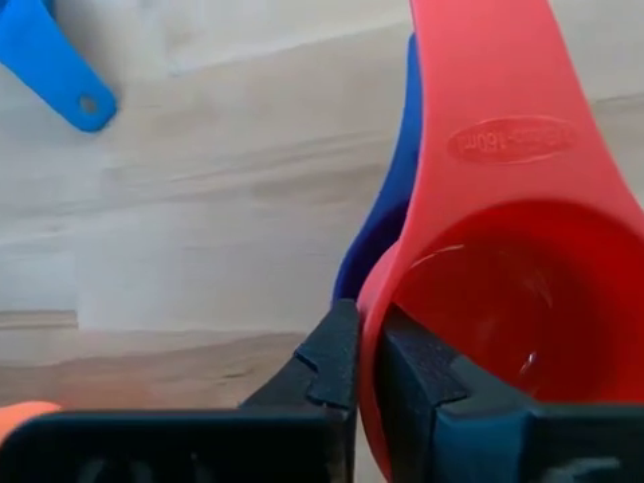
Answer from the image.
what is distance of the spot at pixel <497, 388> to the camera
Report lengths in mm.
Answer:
63 mm.
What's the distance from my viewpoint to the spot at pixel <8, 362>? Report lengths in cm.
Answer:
25.6 cm.
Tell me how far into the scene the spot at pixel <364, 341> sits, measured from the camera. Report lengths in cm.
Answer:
9.0 cm.
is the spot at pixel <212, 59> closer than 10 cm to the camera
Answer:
No.
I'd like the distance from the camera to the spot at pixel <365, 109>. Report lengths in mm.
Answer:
194 mm.
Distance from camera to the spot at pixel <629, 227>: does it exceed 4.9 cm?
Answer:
Yes.
